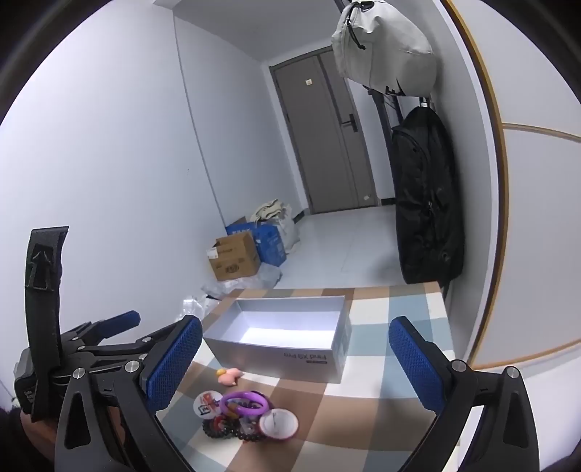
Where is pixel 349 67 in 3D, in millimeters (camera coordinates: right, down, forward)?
(114, -402, 353)

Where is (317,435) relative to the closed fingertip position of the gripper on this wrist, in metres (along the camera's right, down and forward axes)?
(0.020, 0.146, 0.038)

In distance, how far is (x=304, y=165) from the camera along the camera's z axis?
2528mm

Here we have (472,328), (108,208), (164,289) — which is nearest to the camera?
(472,328)

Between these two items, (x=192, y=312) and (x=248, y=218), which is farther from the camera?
(x=248, y=218)

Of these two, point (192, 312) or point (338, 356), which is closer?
point (338, 356)

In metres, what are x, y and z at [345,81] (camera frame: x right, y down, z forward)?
(0.537, -1.866, 1.883)

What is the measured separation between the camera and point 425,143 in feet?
1.20

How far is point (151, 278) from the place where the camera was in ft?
3.17

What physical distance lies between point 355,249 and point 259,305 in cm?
130.0

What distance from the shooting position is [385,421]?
160mm

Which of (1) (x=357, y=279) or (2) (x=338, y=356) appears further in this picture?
(1) (x=357, y=279)

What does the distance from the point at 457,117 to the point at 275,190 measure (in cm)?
201.9

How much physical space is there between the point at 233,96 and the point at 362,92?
134.0 cm

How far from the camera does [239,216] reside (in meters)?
1.67

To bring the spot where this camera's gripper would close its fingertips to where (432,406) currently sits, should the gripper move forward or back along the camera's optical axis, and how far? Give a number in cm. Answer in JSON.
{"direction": "back", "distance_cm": 7.4}

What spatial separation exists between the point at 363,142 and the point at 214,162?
159.7cm

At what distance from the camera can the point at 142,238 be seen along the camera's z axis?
93.1cm

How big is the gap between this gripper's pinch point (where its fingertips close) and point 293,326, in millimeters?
218

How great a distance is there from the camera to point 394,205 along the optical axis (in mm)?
2273

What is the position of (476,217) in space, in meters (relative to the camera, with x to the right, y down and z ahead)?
(0.340, -0.067, 0.318)

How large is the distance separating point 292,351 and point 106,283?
0.99 meters

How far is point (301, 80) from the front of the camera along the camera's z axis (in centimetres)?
203.4

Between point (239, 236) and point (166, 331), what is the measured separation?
1200 millimetres

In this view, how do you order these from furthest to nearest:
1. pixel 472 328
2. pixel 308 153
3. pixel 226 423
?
pixel 308 153 > pixel 472 328 > pixel 226 423

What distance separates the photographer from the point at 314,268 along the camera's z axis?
1.45 m

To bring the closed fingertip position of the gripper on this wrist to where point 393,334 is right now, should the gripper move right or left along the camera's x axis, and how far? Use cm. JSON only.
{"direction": "right", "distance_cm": 4.7}
